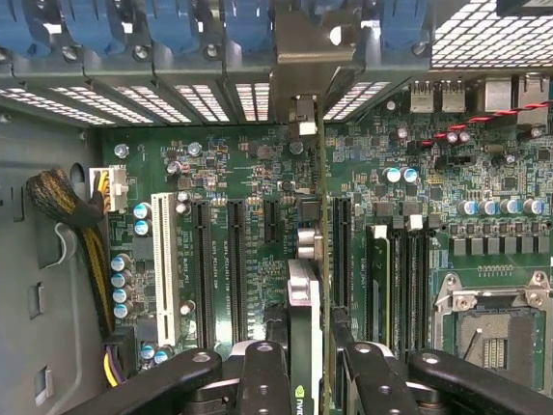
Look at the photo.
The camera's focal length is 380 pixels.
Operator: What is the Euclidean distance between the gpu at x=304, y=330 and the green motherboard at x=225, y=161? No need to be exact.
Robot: 119 mm
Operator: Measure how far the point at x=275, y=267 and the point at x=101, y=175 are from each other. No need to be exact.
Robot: 108 mm
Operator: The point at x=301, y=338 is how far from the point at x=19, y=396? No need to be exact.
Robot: 118 mm
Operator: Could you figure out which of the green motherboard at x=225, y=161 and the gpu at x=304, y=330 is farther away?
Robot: the green motherboard
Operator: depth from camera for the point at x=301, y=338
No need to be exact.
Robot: 133 mm
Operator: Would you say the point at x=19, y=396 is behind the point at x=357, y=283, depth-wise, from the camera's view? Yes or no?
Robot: no
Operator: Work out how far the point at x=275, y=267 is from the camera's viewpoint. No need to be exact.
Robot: 226 mm
